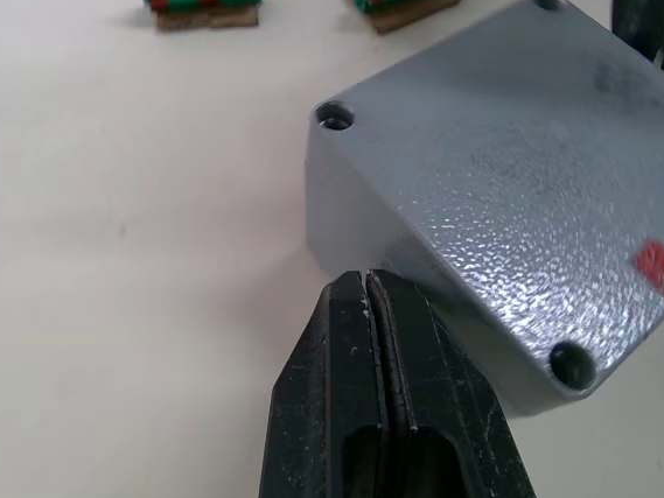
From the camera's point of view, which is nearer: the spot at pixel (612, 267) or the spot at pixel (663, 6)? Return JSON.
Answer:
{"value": "spot at pixel (612, 267)"}
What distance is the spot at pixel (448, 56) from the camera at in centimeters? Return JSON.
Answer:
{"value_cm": 10.6}
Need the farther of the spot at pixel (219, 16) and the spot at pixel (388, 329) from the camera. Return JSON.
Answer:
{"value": "spot at pixel (219, 16)"}
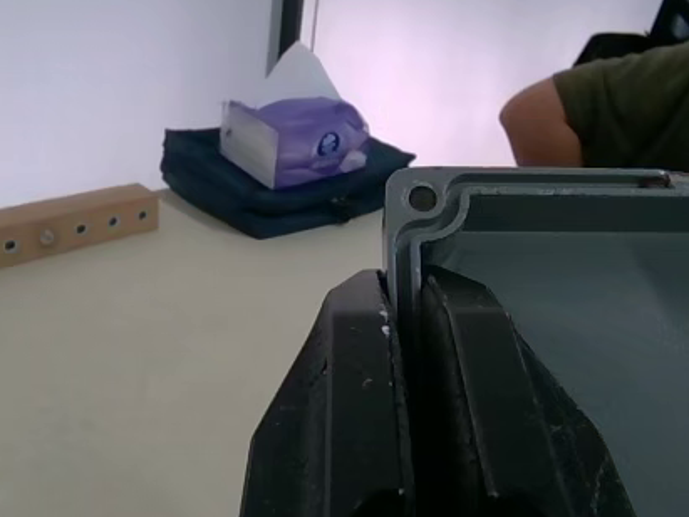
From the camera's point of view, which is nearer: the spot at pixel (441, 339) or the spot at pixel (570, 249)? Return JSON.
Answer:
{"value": "spot at pixel (441, 339)"}
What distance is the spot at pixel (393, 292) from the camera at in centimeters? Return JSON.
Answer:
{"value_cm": 8.9}
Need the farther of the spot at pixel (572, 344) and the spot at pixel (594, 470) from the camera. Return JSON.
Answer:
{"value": "spot at pixel (572, 344)"}
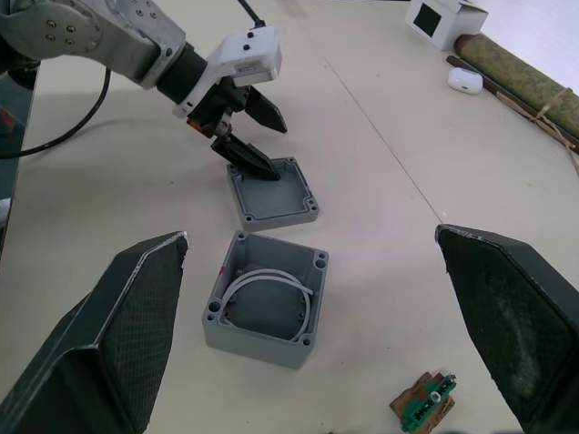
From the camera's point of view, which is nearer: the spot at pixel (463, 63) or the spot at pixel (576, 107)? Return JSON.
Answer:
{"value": "spot at pixel (576, 107)"}
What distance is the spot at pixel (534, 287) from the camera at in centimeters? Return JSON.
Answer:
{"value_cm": 6.5}
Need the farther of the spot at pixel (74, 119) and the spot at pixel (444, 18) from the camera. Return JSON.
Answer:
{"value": "spot at pixel (444, 18)"}
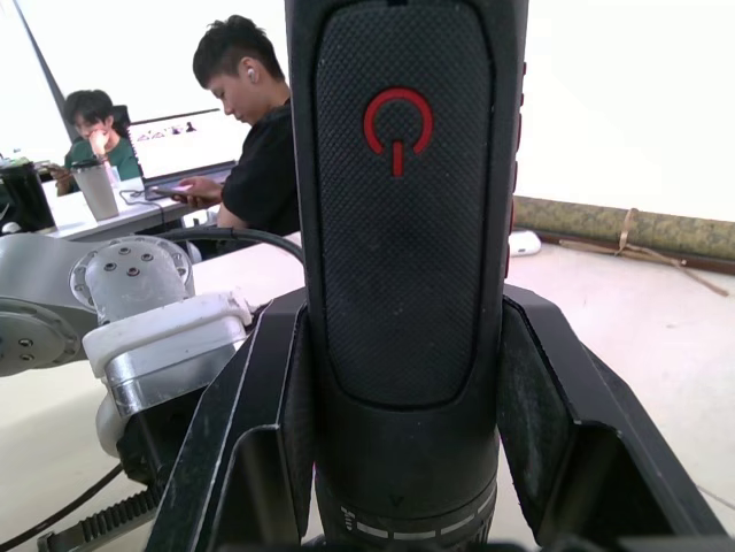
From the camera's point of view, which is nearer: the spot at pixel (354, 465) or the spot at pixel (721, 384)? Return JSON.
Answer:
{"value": "spot at pixel (354, 465)"}
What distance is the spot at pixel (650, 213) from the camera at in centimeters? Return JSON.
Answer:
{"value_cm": 53.6}
